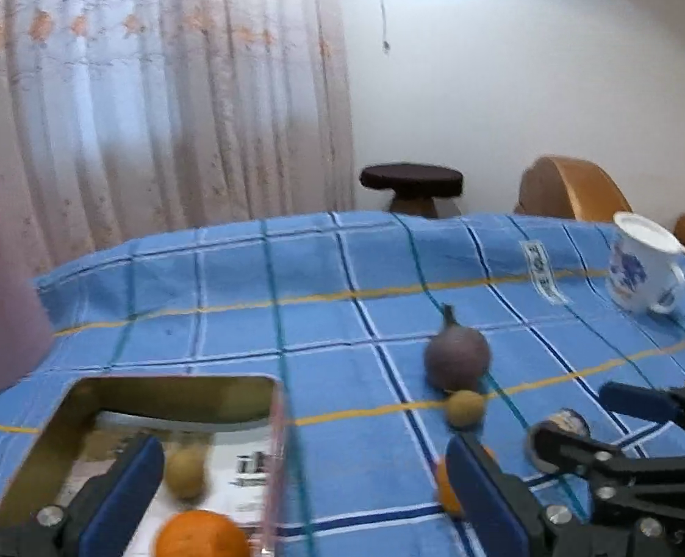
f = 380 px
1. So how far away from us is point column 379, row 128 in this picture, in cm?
Approx. 242.1 cm
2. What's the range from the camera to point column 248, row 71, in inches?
Approx. 56.5 in
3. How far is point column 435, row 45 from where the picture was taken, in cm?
Approx. 207.0 cm
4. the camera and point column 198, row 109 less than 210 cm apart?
Yes
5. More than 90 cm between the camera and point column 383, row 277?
No
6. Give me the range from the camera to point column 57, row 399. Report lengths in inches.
Approx. 9.1 in
